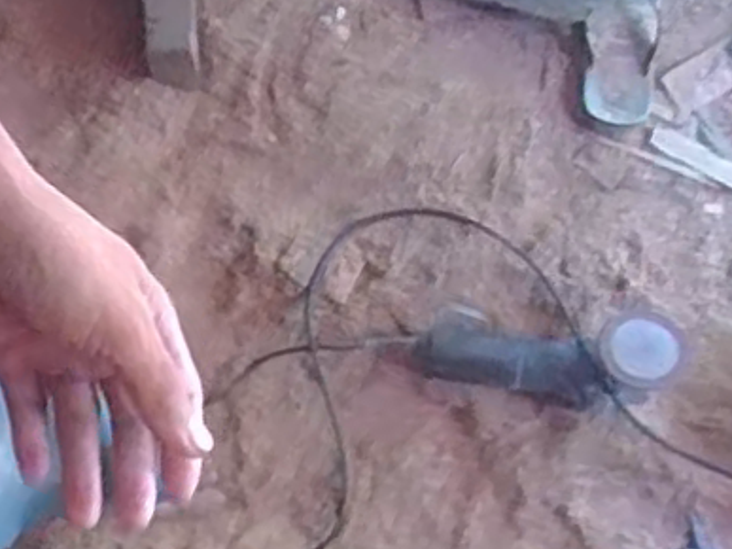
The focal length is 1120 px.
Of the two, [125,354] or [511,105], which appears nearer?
[125,354]

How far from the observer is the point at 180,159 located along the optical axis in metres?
1.285

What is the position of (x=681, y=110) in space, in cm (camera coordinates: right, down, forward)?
(34.1, -17.7, 123.2)

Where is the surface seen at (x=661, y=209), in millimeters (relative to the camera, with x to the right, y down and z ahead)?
(320, -71, 1235)

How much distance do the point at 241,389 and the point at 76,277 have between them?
2.820 feet

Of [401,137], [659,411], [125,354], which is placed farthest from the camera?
[401,137]

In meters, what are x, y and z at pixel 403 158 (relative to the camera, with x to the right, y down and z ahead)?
(0.042, -0.132, 1.277)

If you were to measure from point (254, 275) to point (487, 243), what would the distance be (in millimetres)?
265

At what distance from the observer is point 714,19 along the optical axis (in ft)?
4.161

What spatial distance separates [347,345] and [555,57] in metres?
0.394

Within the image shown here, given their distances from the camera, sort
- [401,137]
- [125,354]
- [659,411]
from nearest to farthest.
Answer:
[125,354] < [659,411] < [401,137]

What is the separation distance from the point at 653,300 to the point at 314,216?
38.1cm

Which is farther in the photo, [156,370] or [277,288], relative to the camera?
[277,288]

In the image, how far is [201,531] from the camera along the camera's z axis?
120.2 centimetres

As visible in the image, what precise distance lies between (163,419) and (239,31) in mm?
939

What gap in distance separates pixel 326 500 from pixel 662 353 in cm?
39.2

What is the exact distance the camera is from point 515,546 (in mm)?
1213

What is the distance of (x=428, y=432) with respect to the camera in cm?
122.6

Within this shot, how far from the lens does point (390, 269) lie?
49.76 inches

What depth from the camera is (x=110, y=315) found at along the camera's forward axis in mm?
423

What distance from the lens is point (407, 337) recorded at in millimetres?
1238

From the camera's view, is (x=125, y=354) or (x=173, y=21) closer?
(x=125, y=354)

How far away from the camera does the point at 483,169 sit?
1262mm
